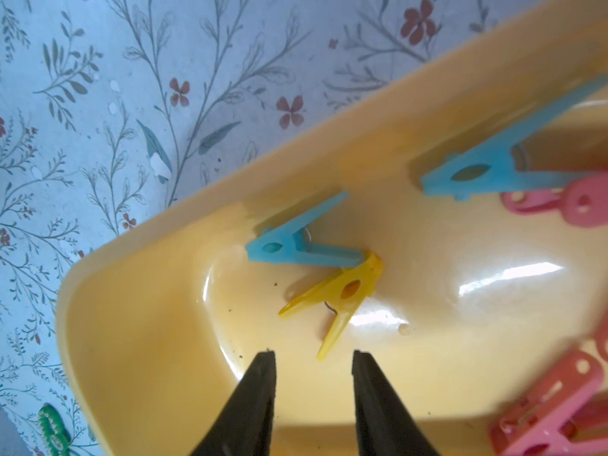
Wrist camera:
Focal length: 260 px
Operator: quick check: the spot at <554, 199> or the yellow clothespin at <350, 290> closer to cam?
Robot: the spot at <554, 199>
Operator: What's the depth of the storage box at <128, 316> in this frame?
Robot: about 12.3 centimetres
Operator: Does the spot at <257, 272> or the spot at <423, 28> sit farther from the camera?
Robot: the spot at <257, 272>
